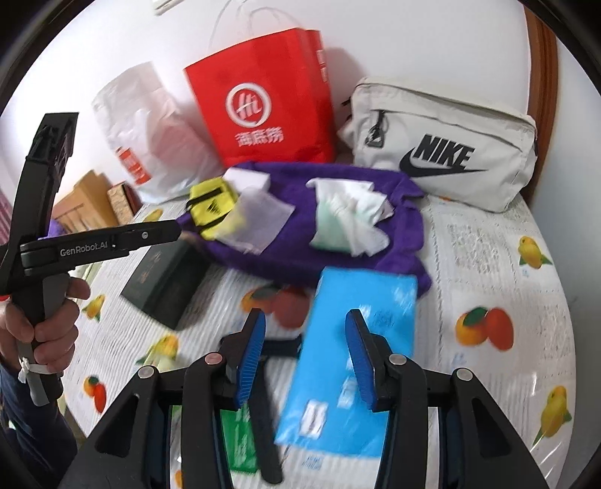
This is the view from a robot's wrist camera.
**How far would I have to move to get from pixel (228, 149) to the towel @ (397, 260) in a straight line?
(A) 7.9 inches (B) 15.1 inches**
(B) 15.1 inches

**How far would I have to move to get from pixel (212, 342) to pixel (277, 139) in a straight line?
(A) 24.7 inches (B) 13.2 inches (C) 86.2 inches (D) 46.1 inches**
(B) 13.2 inches

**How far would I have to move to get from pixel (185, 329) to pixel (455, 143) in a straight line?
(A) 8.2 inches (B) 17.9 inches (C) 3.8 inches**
(B) 17.9 inches

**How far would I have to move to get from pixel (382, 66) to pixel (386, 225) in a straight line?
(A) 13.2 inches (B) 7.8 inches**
(A) 13.2 inches

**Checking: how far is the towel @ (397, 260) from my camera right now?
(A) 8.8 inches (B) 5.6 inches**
(A) 8.8 inches

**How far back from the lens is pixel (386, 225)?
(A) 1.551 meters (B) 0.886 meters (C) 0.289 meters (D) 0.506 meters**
(C) 0.289 meters

